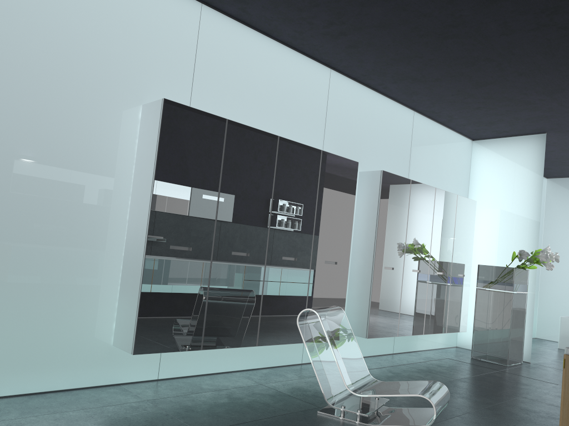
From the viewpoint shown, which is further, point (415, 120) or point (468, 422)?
point (415, 120)

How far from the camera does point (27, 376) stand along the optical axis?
3.94 metres

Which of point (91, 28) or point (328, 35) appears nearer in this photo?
point (91, 28)

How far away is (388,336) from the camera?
6676 millimetres

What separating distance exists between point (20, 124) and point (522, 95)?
19.7 ft

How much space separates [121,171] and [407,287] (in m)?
4.31

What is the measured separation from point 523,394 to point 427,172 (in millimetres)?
3673

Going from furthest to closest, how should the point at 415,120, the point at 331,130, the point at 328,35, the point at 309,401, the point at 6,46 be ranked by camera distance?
the point at 415,120, the point at 331,130, the point at 328,35, the point at 309,401, the point at 6,46

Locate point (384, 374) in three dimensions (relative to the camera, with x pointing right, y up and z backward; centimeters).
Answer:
(123, -185, -604)

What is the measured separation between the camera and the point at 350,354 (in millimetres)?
4527

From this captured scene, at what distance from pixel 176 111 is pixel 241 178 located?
92cm

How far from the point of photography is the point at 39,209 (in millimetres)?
3976

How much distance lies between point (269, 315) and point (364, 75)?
3432mm

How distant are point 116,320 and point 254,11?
3.35 metres

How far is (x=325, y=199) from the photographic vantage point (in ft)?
18.8

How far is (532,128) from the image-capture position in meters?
8.02

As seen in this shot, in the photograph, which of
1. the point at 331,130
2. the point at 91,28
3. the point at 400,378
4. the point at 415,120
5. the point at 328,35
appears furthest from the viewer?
the point at 415,120

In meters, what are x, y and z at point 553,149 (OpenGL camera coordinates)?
(4.99, 1.38, -9.15)

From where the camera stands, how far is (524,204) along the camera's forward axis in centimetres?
827

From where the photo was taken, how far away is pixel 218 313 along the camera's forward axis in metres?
4.72

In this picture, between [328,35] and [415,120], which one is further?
[415,120]

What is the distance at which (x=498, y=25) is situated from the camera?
4848 millimetres

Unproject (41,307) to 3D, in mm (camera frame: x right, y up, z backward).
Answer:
(-1975, -683, -4003)
